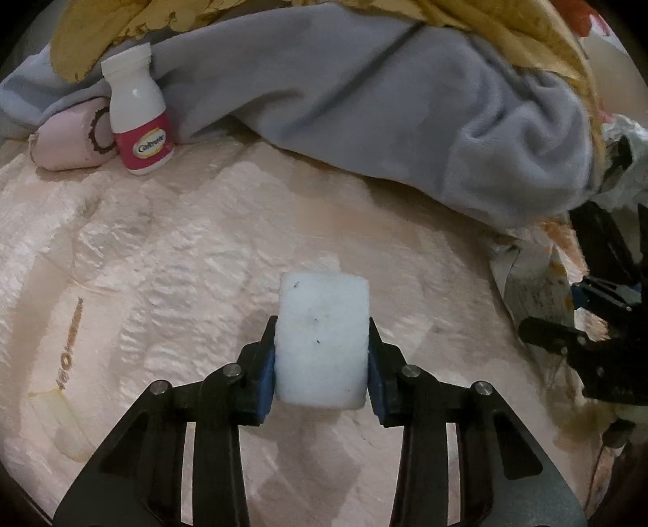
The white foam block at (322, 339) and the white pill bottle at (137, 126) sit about 19.5 cm from each other.
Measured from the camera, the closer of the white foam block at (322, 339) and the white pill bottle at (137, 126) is the white foam block.
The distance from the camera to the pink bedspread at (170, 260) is 12.3 cm.
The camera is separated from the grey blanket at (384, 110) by 12.5 cm.
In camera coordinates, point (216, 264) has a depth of 12.7 cm.
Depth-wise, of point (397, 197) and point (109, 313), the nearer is point (109, 313).
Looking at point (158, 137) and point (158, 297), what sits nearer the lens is point (158, 297).
